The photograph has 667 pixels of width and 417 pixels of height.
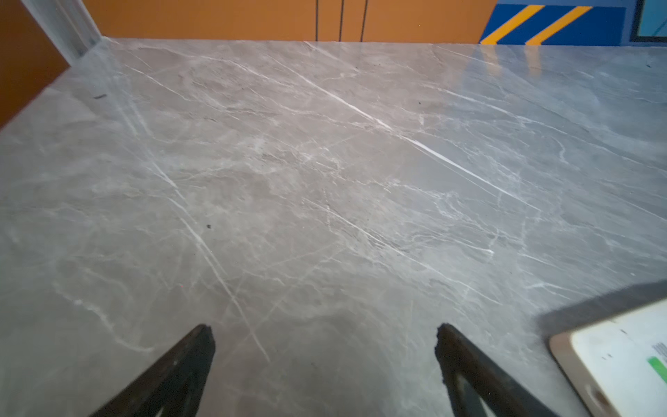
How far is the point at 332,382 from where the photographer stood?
127mm

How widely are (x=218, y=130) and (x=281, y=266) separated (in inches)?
6.21

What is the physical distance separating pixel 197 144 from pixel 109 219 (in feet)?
0.302

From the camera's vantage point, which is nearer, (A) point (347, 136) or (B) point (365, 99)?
(A) point (347, 136)

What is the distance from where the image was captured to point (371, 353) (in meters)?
0.135

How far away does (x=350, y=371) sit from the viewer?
0.130 meters

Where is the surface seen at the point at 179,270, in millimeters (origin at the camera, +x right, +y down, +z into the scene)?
(-98, 42, 158)

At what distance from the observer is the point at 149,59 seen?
32.1 centimetres

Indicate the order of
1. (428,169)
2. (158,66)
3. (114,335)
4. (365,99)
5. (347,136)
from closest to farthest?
(114,335) → (428,169) → (347,136) → (365,99) → (158,66)

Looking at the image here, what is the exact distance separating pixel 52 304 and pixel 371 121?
286mm

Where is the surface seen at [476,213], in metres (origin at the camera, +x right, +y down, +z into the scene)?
(0.126, 0.007, 0.194)

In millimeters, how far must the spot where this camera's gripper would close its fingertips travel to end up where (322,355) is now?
49

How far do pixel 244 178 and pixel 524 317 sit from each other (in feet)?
0.739

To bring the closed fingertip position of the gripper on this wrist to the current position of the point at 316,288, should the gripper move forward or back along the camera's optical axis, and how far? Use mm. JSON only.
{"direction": "forward", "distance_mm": 60}

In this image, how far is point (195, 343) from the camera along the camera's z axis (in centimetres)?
8.1

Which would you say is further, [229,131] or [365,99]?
[365,99]

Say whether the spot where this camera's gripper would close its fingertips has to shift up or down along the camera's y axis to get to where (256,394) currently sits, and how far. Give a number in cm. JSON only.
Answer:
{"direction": "down", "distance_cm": 4.2}

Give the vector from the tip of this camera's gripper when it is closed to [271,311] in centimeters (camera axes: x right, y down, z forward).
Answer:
(-3.3, 1.1, 5.2)

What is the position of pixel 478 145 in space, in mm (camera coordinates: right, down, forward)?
(161, -58, 244)

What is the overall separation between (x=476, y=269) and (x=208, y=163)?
23.4cm

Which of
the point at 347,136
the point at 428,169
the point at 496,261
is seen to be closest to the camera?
the point at 496,261

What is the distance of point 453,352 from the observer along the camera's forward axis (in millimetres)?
85

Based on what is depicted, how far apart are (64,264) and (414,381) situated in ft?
0.765

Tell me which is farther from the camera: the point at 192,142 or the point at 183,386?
the point at 192,142

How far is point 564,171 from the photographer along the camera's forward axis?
22.8cm

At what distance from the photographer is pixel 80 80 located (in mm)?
284

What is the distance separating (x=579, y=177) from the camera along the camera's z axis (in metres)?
0.223
